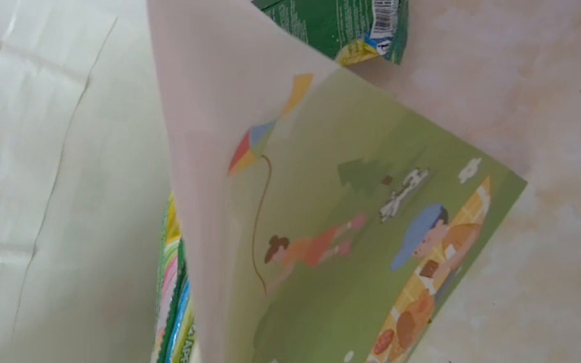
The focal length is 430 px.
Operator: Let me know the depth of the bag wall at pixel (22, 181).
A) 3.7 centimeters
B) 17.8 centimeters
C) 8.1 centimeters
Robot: B
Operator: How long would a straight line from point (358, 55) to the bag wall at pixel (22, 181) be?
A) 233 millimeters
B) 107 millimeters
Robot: A
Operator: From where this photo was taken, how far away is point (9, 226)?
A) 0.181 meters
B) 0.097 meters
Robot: A
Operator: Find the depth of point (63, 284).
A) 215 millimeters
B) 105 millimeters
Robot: A
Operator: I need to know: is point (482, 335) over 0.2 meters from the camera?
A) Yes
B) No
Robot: A
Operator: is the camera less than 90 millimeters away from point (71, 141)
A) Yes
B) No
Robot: B
